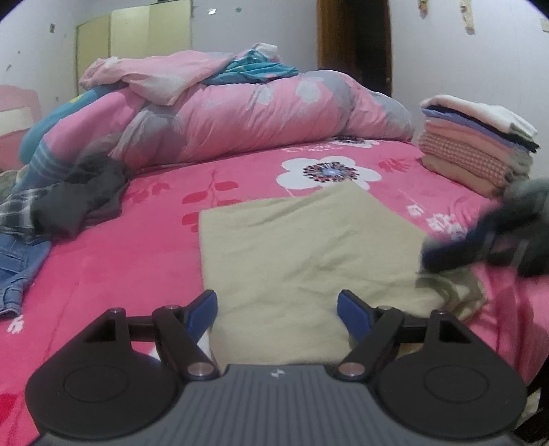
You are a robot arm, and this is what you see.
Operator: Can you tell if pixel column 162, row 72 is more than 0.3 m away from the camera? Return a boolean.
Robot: True
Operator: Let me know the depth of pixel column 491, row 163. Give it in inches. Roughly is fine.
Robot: 17
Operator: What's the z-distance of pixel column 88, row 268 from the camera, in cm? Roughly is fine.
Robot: 25
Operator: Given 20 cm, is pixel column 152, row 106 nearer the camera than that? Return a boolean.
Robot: False
